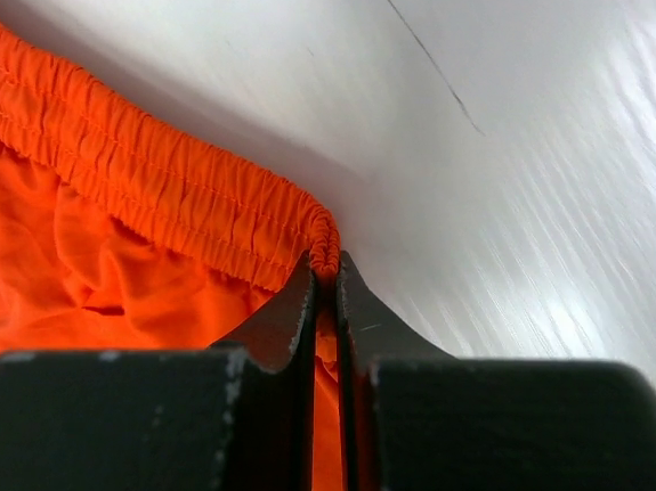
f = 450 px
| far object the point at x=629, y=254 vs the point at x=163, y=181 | The point at x=163, y=181. |
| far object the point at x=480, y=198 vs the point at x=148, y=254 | The point at x=148, y=254. |
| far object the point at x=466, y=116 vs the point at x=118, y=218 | The point at x=118, y=218. |
